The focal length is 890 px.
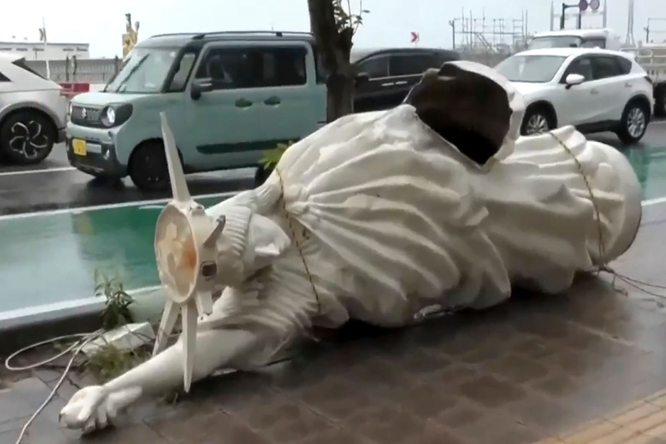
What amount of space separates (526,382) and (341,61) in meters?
2.54

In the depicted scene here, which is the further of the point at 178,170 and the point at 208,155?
the point at 208,155

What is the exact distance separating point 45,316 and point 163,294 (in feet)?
2.61

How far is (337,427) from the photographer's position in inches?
146

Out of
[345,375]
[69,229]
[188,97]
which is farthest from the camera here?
[188,97]

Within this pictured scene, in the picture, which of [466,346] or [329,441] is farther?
[466,346]

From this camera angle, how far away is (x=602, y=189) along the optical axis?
529 centimetres

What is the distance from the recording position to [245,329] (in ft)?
13.4

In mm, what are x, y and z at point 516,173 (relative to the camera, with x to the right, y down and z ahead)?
(1000, -266, 4844)

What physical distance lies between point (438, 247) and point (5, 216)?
5617 millimetres

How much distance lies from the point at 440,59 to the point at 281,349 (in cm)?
919

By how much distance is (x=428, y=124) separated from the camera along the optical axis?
4.66 m

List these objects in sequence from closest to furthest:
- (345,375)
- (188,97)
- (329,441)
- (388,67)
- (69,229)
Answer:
(329,441) → (345,375) → (69,229) → (188,97) → (388,67)

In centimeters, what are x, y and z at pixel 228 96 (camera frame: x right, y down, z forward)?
(-121, -146, 1034)

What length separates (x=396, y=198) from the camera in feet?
14.2

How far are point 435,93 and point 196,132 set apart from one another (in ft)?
19.2

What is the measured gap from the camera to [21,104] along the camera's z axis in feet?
40.0

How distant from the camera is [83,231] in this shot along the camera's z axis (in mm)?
7849

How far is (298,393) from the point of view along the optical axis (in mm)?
4065

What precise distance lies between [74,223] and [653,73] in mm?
14313

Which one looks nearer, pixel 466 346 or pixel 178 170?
pixel 178 170

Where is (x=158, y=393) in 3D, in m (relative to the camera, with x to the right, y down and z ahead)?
(-0.75, 0.74, 3.86)

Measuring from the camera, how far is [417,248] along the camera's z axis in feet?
14.3
